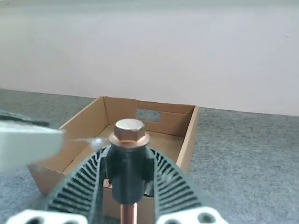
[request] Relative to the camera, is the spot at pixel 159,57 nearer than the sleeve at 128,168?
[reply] nope
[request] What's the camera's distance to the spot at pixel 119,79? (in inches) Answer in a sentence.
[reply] From the lens, the spot at pixel 119,79 is about 19.2 inches away.
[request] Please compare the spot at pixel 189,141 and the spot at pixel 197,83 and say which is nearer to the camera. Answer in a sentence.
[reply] The nearer to the camera, of the spot at pixel 189,141 and the spot at pixel 197,83, is the spot at pixel 189,141.
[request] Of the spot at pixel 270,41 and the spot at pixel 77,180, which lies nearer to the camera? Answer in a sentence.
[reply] Between the spot at pixel 77,180 and the spot at pixel 270,41, the nearer to the camera turns out to be the spot at pixel 77,180.
